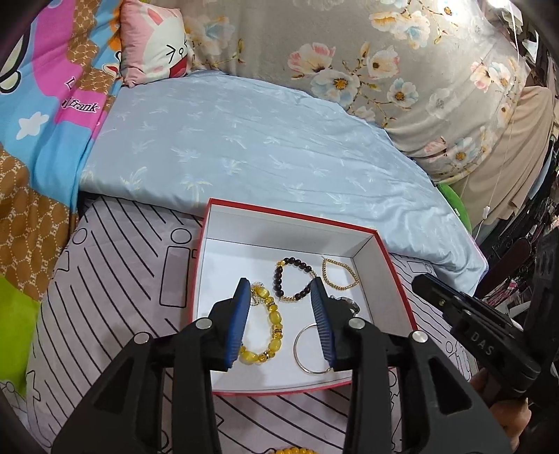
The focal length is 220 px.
### Depth reading at the folded light-blue quilt near (262,147)?
15.7 in

### From the camera, how far is the red-rimmed white box near (290,214)?
9.8 in

### How far into the scene is the spot at (428,124), counting from the camera?
32.8 in

### Where along the depth axis is the spot at (307,123), counting from the camera?
25.6 in

### How far is the spot at (457,243) away from the red-rimmed white box near (290,214)?
24.3 in

